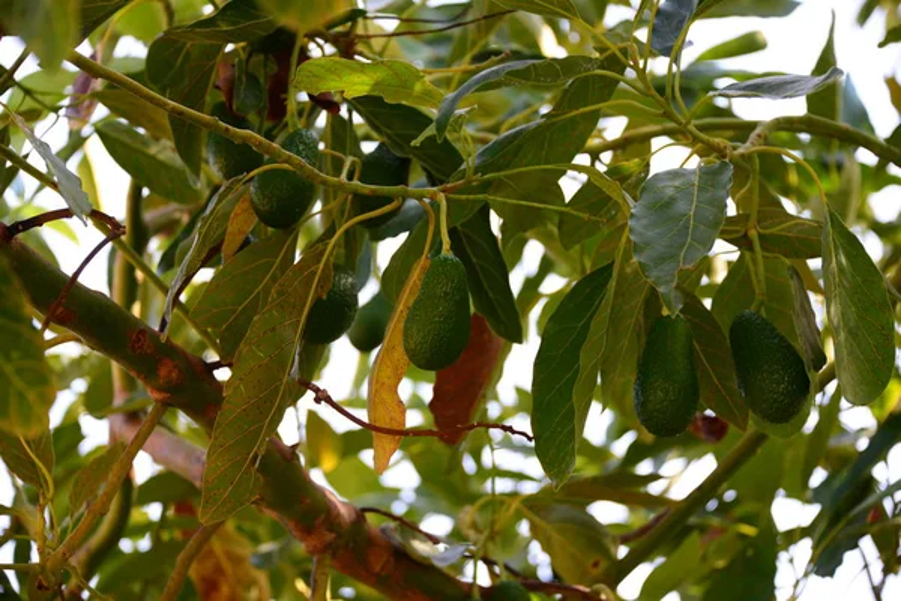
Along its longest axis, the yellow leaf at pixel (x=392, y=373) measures 0.6 feet.
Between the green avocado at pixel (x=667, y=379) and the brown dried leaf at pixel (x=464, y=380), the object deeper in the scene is the brown dried leaf.
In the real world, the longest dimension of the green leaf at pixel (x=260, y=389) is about 0.8 feet.
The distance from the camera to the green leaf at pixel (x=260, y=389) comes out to 4.8 feet.
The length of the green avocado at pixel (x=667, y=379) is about 0.3 feet.
